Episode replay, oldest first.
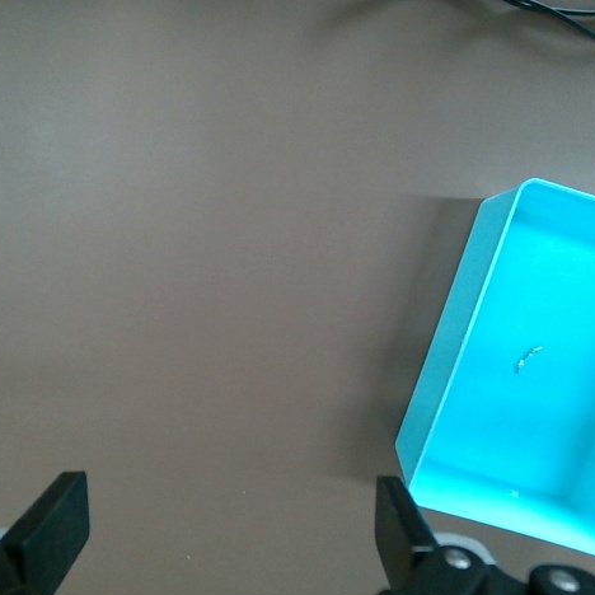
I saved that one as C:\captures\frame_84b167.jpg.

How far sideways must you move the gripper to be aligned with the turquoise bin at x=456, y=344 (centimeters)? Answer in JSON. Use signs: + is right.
{"right_cm": 19.6}
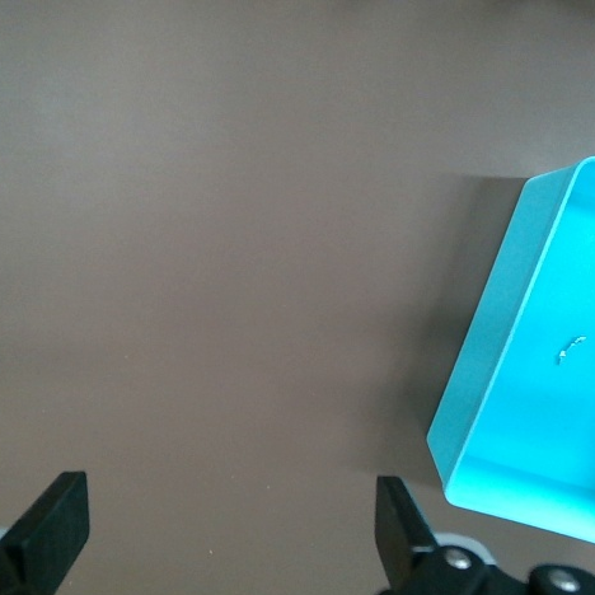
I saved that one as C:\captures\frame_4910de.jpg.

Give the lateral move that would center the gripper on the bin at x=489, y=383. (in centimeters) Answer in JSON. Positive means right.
{"right_cm": 21.0}
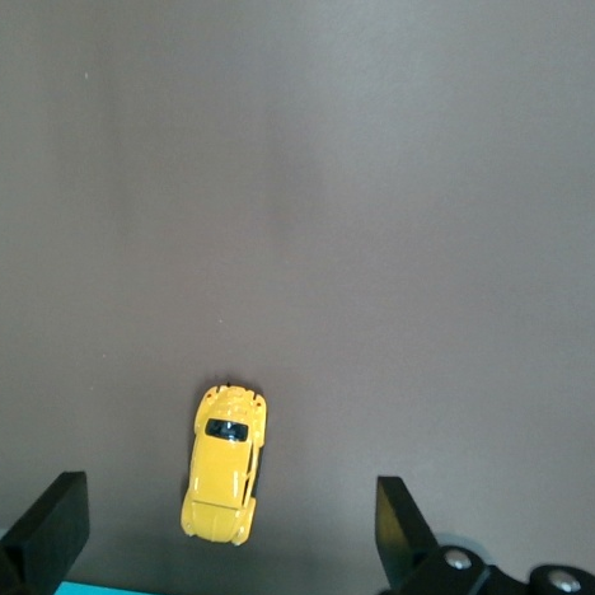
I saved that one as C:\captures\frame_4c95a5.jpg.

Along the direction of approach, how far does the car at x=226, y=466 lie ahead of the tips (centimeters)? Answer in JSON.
{"result_cm": 13.5}
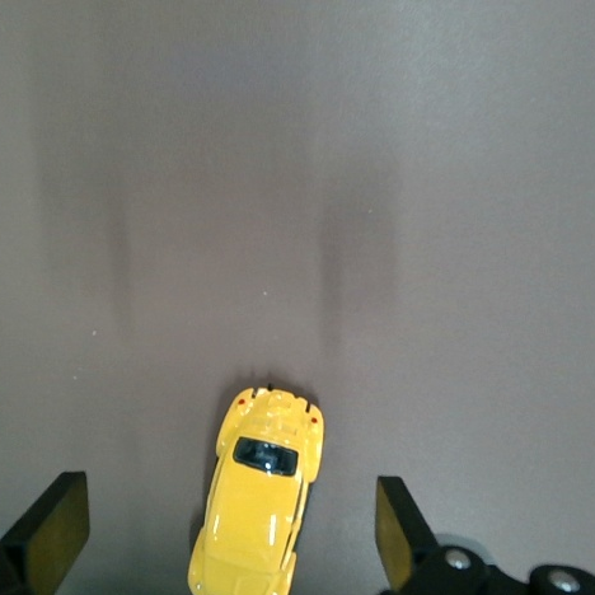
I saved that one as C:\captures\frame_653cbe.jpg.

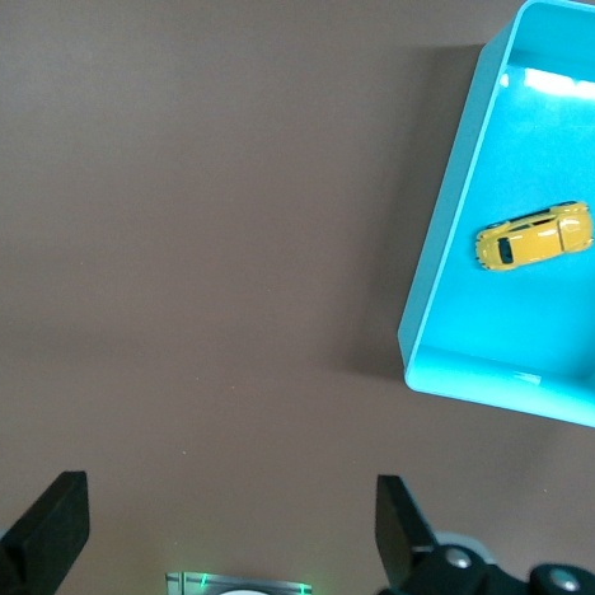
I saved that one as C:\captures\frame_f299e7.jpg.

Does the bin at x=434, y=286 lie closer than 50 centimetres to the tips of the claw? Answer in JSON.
{"result": true}
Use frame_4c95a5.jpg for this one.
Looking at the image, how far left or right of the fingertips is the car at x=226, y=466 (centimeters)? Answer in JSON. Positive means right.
{"right_cm": -1.4}
